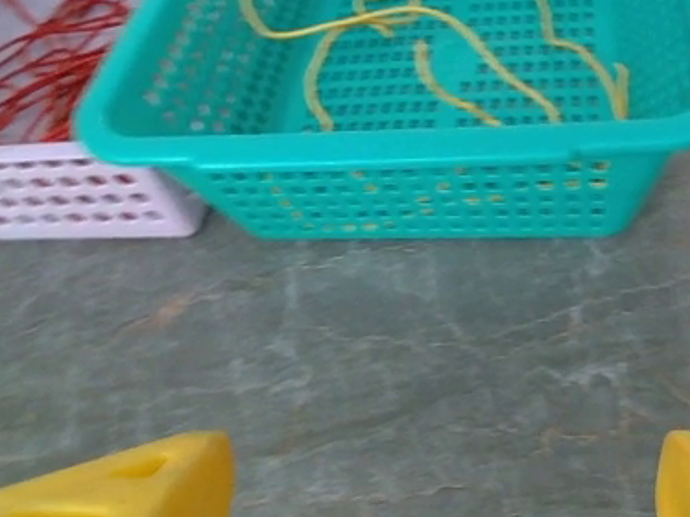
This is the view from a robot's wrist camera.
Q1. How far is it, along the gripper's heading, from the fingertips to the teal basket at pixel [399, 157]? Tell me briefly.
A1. I'd say 16.4 cm.

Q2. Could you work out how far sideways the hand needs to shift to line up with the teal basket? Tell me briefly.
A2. It's 1.6 cm left.

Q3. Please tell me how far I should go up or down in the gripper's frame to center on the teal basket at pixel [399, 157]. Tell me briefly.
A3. It's 2.6 cm down.

